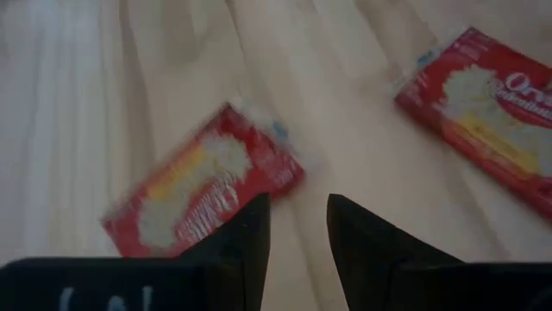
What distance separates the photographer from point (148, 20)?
1.137 feet

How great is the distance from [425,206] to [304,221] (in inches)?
3.70

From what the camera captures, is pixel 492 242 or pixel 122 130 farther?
pixel 122 130

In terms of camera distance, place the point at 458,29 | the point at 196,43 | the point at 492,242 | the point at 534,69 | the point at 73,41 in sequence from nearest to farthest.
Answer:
the point at 492,242, the point at 534,69, the point at 458,29, the point at 196,43, the point at 73,41

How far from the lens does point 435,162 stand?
225 mm

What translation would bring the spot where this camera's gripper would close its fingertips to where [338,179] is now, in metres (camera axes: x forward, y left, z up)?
(0.123, -0.040, 0.002)

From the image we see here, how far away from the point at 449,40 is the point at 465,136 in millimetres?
92

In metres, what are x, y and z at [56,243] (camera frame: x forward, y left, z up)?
(0.253, 0.202, -0.078)

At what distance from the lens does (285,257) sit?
0.217 metres

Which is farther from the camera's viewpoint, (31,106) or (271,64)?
(31,106)

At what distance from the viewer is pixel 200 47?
1.034 feet

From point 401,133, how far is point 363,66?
77 millimetres

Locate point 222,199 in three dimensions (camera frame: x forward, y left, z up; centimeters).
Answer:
(23.0, 4.6, -3.4)

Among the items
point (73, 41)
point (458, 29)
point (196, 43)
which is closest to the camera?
point (458, 29)

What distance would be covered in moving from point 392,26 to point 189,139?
0.230 metres

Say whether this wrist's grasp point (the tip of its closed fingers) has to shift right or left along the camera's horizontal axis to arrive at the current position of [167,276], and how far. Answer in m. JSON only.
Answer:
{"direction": "left", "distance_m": 0.024}

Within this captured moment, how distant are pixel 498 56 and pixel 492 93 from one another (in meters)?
0.037

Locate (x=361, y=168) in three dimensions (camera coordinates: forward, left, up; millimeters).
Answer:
(233, -70, -9)

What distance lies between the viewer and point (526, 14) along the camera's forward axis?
10.21 inches

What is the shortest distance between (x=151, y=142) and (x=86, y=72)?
144 millimetres

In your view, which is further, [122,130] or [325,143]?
[122,130]

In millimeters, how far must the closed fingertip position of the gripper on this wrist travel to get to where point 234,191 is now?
131

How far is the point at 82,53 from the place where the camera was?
0.345m

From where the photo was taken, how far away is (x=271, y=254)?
0.721 feet

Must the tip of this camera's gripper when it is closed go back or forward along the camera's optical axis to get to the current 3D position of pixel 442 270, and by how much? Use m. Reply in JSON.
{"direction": "back", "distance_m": 0.064}

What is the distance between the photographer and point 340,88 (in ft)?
0.868

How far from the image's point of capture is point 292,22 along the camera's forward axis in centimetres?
30.6
